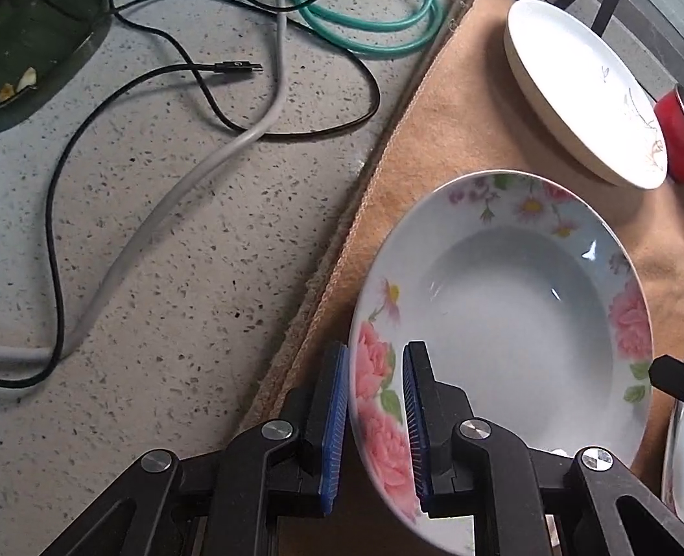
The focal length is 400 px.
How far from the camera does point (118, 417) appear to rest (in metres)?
0.15

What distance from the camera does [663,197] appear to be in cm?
26.1

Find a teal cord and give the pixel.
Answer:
(373, 24)

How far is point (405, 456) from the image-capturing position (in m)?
0.13

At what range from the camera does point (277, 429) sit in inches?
3.13

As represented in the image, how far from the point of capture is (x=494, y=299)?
177 millimetres

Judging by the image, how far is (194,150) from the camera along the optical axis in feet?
0.62

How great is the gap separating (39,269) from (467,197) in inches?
7.94

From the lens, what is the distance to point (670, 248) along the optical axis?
0.24 metres

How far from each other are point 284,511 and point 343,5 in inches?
12.14

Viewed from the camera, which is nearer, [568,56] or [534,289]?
[534,289]

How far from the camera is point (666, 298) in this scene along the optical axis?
22.9cm

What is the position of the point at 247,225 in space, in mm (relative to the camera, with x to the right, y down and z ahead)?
(-46, -25, 189)

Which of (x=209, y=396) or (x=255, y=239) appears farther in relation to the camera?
(x=255, y=239)

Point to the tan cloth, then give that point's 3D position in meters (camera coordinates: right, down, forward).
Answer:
(467,111), at (0.070, -0.095, 0.205)

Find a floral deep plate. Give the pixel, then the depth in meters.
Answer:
(506, 312), 0.179 meters

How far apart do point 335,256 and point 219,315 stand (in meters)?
0.06

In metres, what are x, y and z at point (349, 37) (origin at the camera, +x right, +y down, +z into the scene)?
(0.003, -0.167, 0.241)

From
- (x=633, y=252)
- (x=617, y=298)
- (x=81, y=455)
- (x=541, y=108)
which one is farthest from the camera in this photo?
(x=633, y=252)

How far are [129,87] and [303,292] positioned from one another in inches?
5.87
